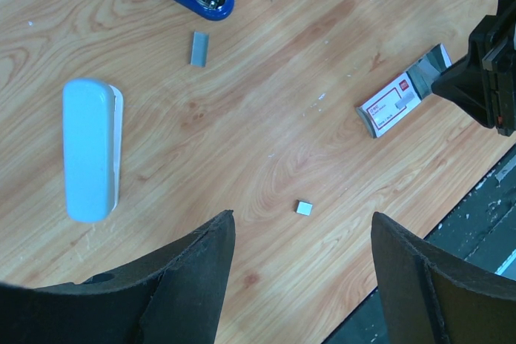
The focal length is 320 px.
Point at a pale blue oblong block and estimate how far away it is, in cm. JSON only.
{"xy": [91, 147], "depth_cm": 22.3}
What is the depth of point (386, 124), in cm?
34.2
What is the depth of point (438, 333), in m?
0.077
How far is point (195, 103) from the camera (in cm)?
28.7
